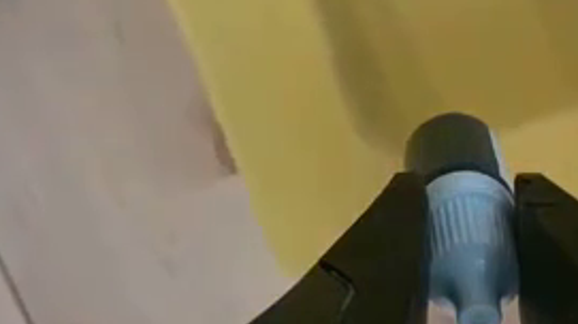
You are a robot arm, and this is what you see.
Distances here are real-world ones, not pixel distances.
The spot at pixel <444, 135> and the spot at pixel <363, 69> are 2.9 in apart.
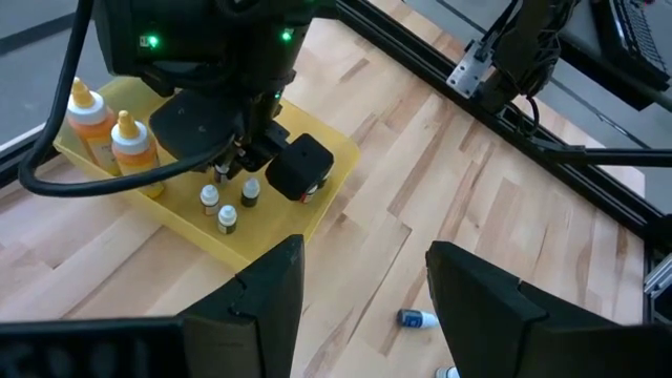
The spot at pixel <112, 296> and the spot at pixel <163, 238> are 2.6 in apart.
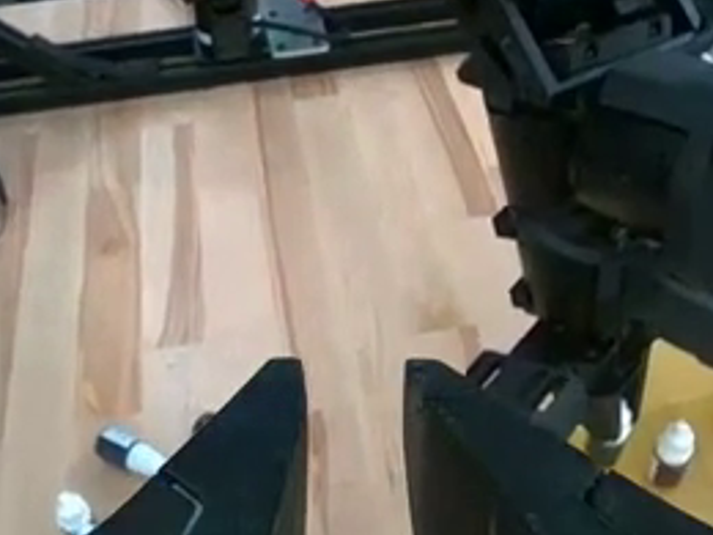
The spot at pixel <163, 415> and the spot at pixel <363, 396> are 4.9 in apart.
